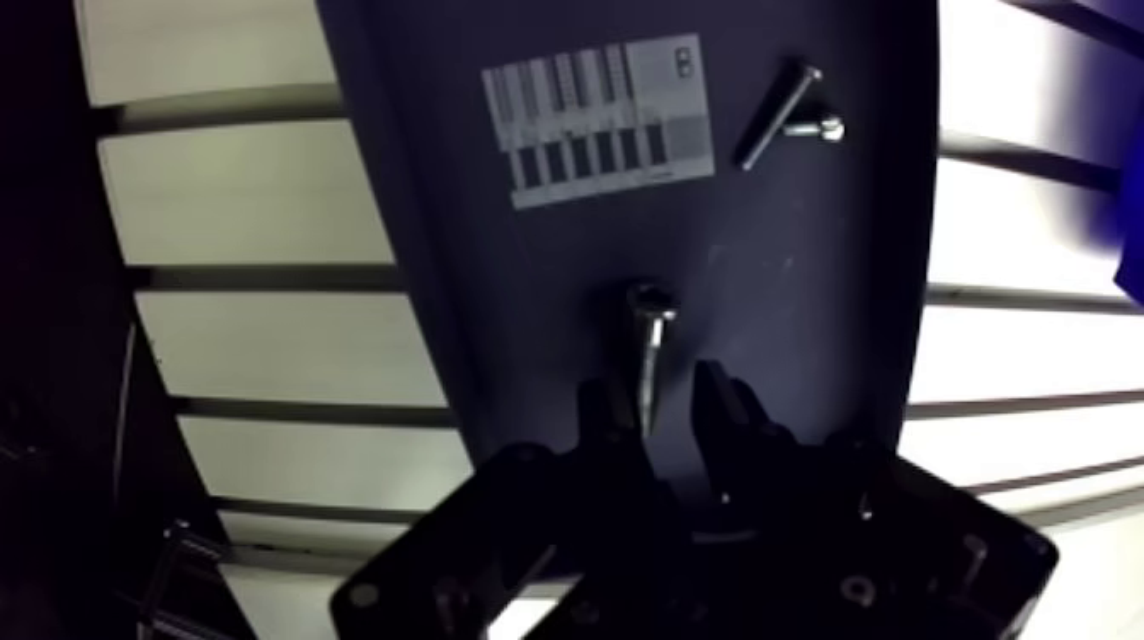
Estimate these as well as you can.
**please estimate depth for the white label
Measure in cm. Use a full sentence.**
The camera sees the white label at a depth of 15 centimeters.

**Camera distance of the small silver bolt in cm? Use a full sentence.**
The depth of the small silver bolt is 14 centimeters.

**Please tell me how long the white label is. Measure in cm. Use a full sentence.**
The physical length of the white label comes to roughly 5 centimeters.

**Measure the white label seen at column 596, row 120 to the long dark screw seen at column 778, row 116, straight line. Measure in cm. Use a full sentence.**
As the crow flies, the white label to the long dark screw is 4 centimeters.

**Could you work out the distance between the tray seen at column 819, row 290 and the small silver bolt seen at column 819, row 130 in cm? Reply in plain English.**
Straight-line distance, the tray to the small silver bolt: 5 centimeters.

